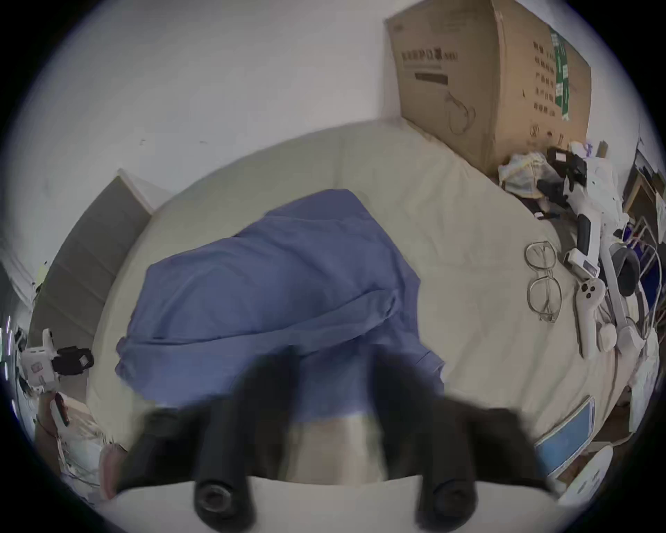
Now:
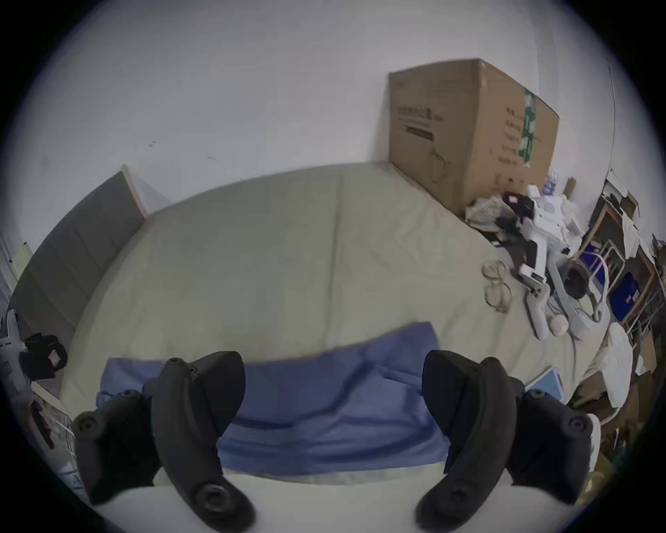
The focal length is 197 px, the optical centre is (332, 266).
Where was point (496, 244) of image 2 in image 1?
[539, 215]
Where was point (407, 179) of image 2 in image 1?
[423, 135]
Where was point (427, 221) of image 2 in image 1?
[450, 185]
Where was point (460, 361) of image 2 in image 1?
on the gripper
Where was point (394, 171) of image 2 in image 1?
[407, 126]
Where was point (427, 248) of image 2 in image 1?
[450, 223]
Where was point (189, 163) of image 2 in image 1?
[182, 153]
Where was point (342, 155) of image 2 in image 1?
[346, 115]
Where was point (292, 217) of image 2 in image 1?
[282, 194]
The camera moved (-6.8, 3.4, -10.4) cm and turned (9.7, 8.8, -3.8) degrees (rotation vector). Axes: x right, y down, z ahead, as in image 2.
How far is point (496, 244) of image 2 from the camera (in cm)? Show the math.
Same point in image 1: (539, 215)
Lens distortion: too large to triangulate
Depth ≈ 42.7 cm
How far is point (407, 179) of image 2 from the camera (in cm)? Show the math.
Same point in image 1: (423, 135)
Lens distortion: too large to triangulate
Depth ≈ 73.9 cm
